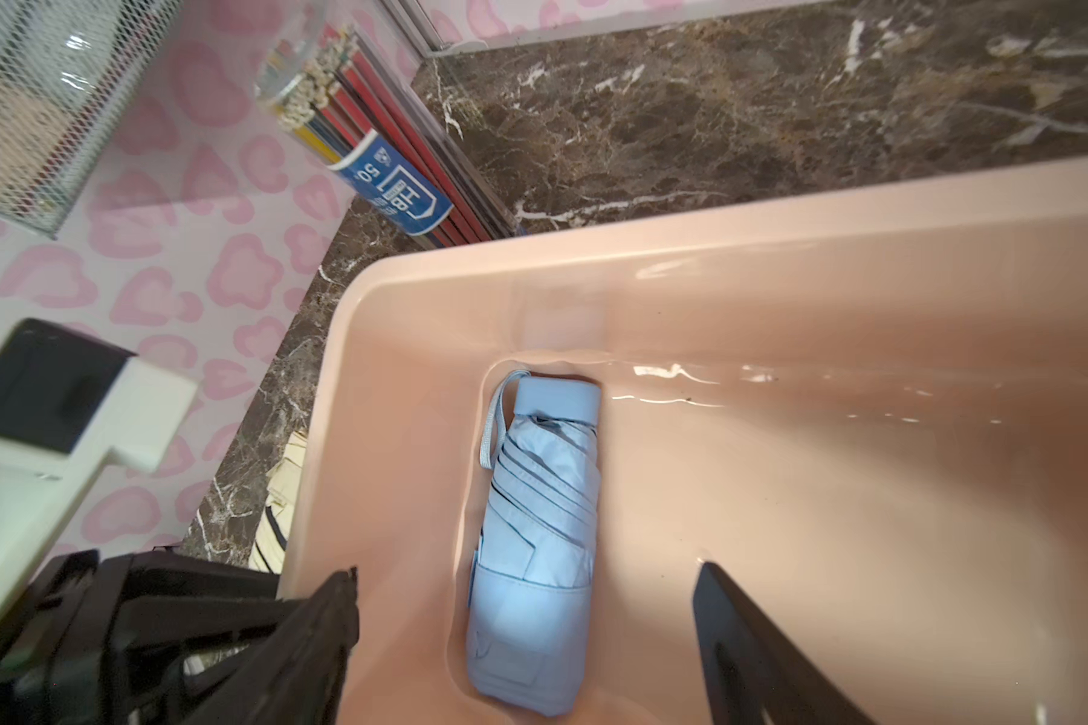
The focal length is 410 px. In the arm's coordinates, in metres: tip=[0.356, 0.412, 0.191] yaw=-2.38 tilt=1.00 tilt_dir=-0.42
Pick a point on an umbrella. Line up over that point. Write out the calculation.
Umbrella: pixel (540, 546)
Where the gripper would land: (661, 579)
Offset right in the image ≈ -0.049 m
Offset up in the image ≈ 0.014 m
Image right, in the arm's axes = (cos(yaw), sin(yaw)) = (cos(-2.38), sin(-2.38)) = (-0.724, -0.690)
Image up, in the arm's axes = (-sin(yaw), cos(yaw)) = (0.690, -0.724)
Move = offset right * image right + offset up * image up = -0.049 * (-0.724, -0.690) + 0.014 * (0.690, -0.724) = (0.045, 0.024) m
Goal = tip + move = (0.356, 0.412) + (0.045, 0.024) = (0.401, 0.436) m
Length of the move = sqrt(0.045^2 + 0.024^2) = 0.051 m
Lined up to begin with (within 0.02 m)? 0.051 >= 0.02, so no
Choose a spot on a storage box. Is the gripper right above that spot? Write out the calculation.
Storage box: pixel (680, 238)
Where the gripper would land: (661, 579)
Offset right in the image ≈ 0.047 m
Offset up in the image ≈ 0.091 m
Image right, in the arm's axes = (cos(yaw), sin(yaw)) = (cos(-2.38), sin(-2.38)) = (-0.724, -0.690)
Image up, in the arm's axes = (-sin(yaw), cos(yaw)) = (0.690, -0.724)
Move = offset right * image right + offset up * image up = 0.047 * (-0.724, -0.690) + 0.091 * (0.690, -0.724) = (0.029, -0.098) m
Goal = tip + move = (0.356, 0.412) + (0.029, -0.098) = (0.385, 0.314) m
Length of the move = sqrt(0.029^2 + (-0.098)^2) = 0.102 m
Lined up (within 0.02 m)? 0.102 >= 0.02, so no
